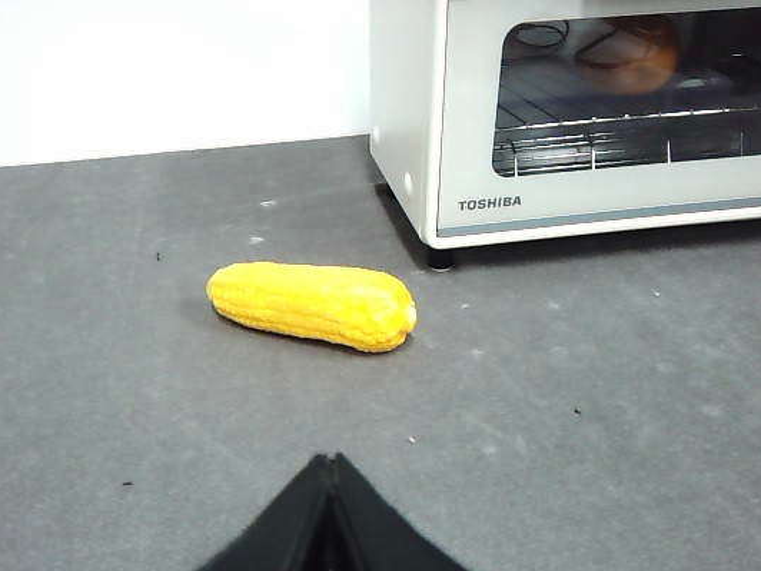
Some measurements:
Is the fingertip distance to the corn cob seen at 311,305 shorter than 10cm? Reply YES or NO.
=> NO
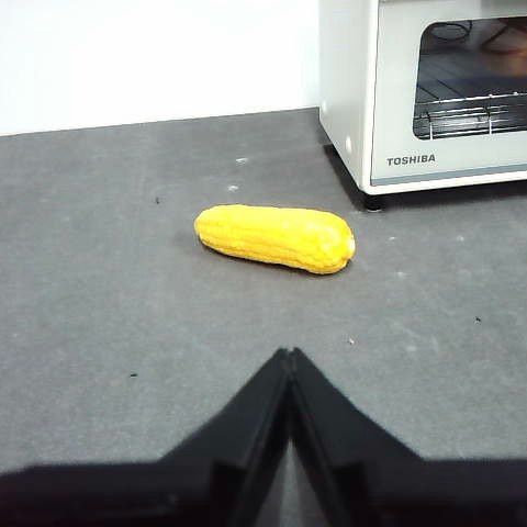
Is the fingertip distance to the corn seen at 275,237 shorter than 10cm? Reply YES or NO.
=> NO
